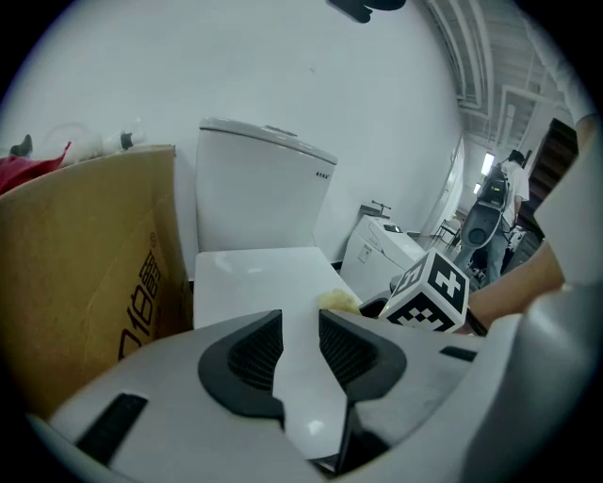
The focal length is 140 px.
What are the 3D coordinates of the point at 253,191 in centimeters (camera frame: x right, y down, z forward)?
(-11.4, -11.9, 32.3)

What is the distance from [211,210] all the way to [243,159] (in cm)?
13.8

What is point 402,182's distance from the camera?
3.331ft

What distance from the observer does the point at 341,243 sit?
1023 millimetres

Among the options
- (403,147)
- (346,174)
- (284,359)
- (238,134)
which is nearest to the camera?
(284,359)

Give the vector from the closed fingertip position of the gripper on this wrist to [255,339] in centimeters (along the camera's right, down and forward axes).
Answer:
(-3.6, 0.7, -3.4)

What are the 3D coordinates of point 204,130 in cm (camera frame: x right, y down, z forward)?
(-18.8, -21.6, 20.4)

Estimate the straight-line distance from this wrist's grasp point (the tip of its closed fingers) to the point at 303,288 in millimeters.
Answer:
223

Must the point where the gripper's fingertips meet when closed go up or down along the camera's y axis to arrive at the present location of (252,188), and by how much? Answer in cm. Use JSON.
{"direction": "up", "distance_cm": 17.9}

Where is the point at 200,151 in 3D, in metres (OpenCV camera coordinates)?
(-0.206, -0.183, 0.225)

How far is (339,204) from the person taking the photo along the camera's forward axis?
2.615 feet

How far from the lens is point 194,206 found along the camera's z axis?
44.3cm

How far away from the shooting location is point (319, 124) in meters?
0.49

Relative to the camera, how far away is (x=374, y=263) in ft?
2.54

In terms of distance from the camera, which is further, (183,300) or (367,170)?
(367,170)

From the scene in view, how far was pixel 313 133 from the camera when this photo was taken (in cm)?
50.4

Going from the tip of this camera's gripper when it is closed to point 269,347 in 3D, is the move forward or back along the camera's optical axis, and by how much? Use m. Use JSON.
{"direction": "back", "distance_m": 0.019}

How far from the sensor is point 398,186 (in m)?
1.01

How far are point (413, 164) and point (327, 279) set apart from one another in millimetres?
1336

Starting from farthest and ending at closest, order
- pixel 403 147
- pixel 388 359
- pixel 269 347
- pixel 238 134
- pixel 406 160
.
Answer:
pixel 406 160, pixel 403 147, pixel 238 134, pixel 269 347, pixel 388 359

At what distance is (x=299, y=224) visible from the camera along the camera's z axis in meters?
0.45

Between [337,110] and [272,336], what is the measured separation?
2.539 ft

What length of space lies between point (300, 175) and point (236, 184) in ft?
0.53

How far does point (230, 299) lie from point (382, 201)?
1156mm

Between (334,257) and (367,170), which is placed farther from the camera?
(334,257)

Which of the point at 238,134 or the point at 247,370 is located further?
the point at 238,134

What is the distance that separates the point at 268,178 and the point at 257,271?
221 mm
